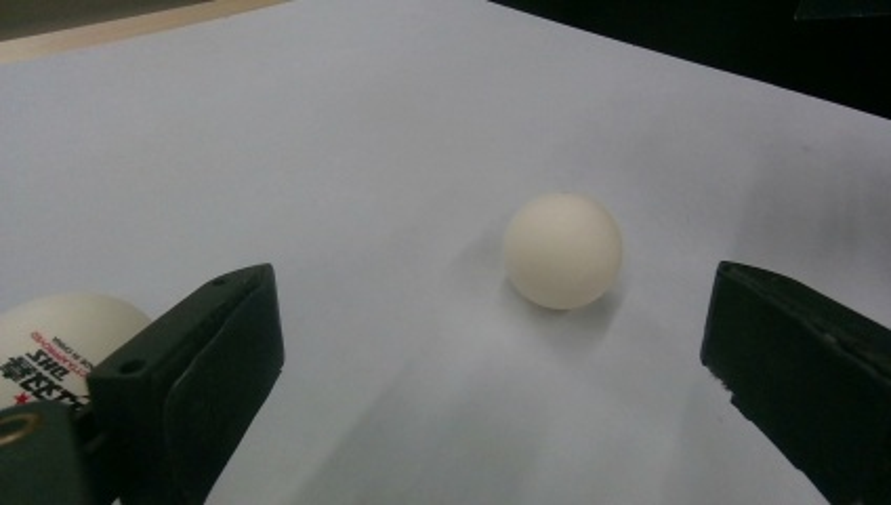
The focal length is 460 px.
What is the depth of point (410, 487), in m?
0.119
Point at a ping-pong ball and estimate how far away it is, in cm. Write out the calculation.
Pixel: (562, 236)
Endpoints: (505, 251), (620, 251)
Apparent size = 620 - 505 = 115 px
Actual size: about 3.7 cm
Depth = focal length * actual size / apparent size = 460 * 3.7 / 115 = 14.8 cm
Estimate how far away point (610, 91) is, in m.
0.301
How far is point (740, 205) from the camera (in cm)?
22.1
